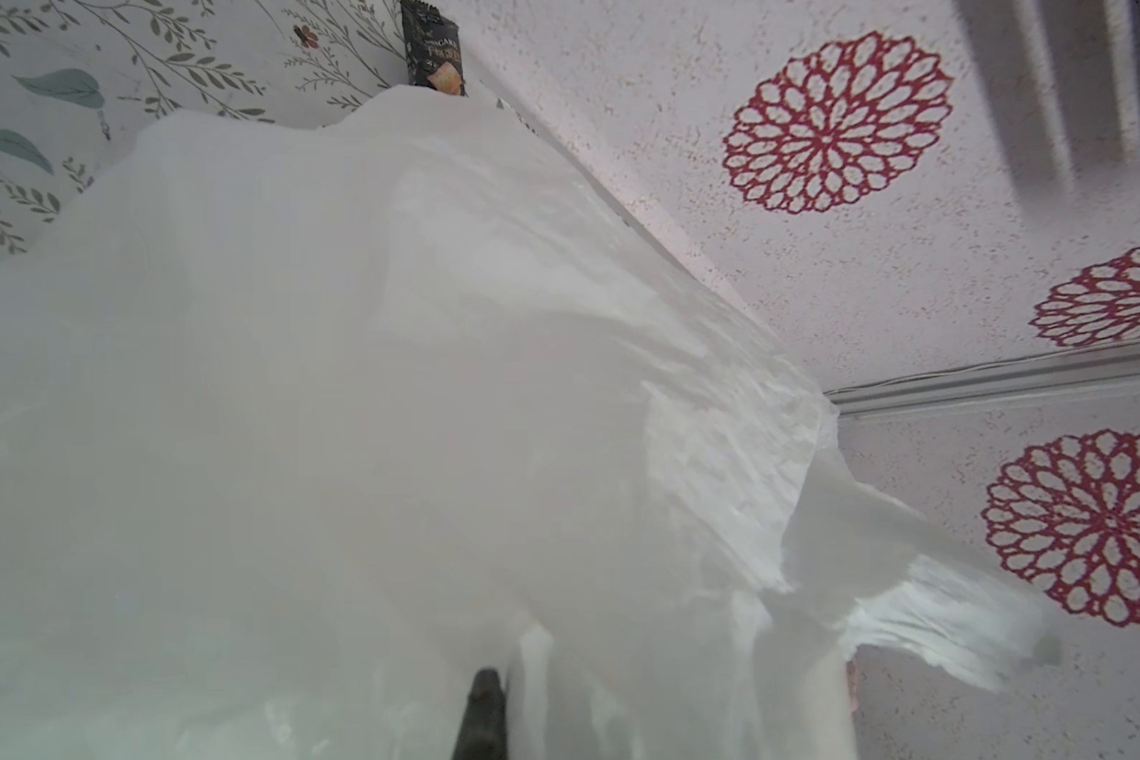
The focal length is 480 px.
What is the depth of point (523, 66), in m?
0.437
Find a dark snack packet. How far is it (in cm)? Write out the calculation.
Pixel: (428, 33)
Edges: (405, 48), (458, 42)
Size in pixels = √((458 − 405)² + (48 − 42)²) = 53 px
Real size ≈ 4.0 cm
Depth = focal length × real size / size in pixels = 480 × 4.0 / 53 = 36.2 cm
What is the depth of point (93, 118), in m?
0.246
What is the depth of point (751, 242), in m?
0.561
